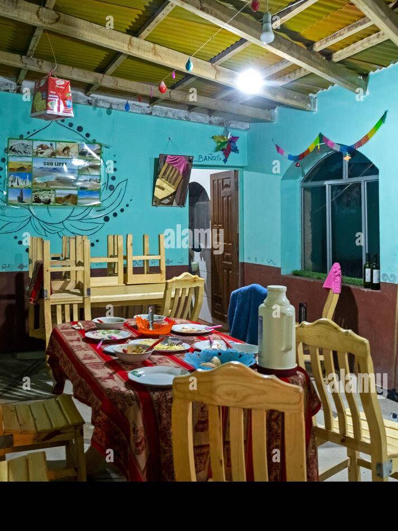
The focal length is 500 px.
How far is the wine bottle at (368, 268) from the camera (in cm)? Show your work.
Endpoints: (367, 252), (367, 288)
Physical span ≈ 33.3 cm
Span in pixels = 288 - 252 = 36 px
Distance = focal length × physical span / span in pixels = 500 × 33.3 / 36 = 462.5 cm
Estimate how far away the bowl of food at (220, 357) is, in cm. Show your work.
Endpoints: (183, 360), (255, 357)
Physical span ≈ 32.7 cm
Span in pixels = √((255 - 183)² + (360 - 357)²) = 72 px
Distance = focal length × physical span / span in pixels = 500 × 32.7 / 72 = 227.1 cm
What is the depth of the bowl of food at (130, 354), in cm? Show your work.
Endpoints: (113, 351), (153, 351)
Physical span ≈ 17.5 cm
Span in pixels = 153 - 113 = 40 px
Distance = focal length × physical span / span in pixels = 500 × 17.5 / 40 = 218.8 cm
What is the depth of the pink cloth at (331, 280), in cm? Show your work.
Endpoints: (335, 262), (335, 294)
Physical span ≈ 28.9 cm
Span in pixels = 294 - 262 = 32 px
Distance = focal length × physical span / span in pixels = 500 × 28.9 / 32 = 451.6 cm
